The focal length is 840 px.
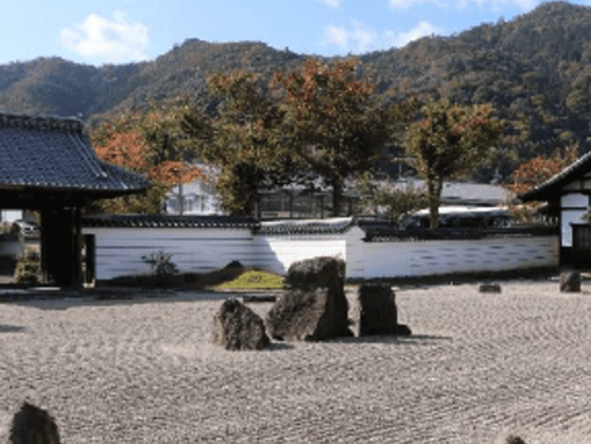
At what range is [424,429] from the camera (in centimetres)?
730

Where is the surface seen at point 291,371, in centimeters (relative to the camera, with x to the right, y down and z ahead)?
(-5, 186, 1045)

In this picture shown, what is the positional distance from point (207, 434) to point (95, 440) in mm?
932

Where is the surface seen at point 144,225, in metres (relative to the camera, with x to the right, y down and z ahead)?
(-4.94, 0.11, 27.79)

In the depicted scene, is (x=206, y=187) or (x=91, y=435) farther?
(x=206, y=187)

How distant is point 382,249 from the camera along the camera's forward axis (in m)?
28.3

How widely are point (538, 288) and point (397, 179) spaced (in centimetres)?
3637

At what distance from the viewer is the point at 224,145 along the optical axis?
120 ft

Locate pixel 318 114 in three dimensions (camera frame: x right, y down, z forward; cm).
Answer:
(91, -427, 3353)

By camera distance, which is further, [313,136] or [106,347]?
[313,136]

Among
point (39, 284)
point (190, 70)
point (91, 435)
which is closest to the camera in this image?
point (91, 435)

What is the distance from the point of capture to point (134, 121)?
4803cm

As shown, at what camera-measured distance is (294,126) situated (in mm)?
33954

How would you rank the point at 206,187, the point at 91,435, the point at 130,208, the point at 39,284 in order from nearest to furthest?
the point at 91,435, the point at 39,284, the point at 130,208, the point at 206,187

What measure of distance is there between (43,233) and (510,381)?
66.8 feet

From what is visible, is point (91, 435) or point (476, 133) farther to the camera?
point (476, 133)

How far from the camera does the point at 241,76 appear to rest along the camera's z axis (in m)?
36.0

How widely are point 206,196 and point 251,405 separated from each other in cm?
5793

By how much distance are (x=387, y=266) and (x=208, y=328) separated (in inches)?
550

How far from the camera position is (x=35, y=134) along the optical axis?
2681cm

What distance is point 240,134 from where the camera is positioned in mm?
35406

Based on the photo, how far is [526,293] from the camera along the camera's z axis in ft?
75.6

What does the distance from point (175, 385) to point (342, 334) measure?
4.57m
